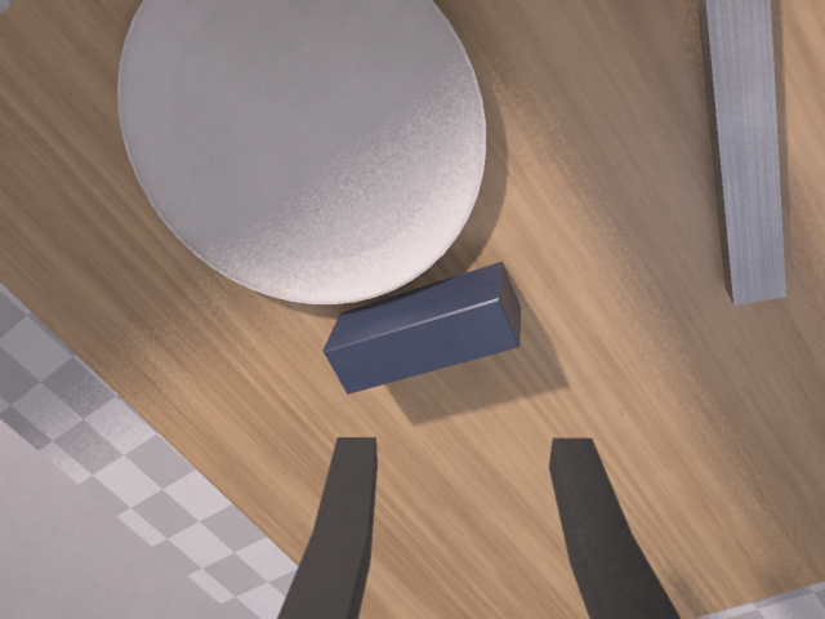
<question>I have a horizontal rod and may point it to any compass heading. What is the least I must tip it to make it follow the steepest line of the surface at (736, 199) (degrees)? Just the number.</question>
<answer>0</answer>
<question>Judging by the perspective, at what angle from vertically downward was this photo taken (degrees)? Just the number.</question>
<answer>32</answer>
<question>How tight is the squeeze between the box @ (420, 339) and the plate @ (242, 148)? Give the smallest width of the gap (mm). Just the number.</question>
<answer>7</answer>
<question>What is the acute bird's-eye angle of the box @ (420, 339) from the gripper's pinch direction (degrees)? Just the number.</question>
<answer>24</answer>
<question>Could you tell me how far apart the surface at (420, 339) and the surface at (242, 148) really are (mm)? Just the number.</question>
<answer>112</answer>
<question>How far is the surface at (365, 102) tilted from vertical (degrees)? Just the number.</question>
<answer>90</answer>
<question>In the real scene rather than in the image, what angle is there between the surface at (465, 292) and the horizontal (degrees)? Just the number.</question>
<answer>90</answer>
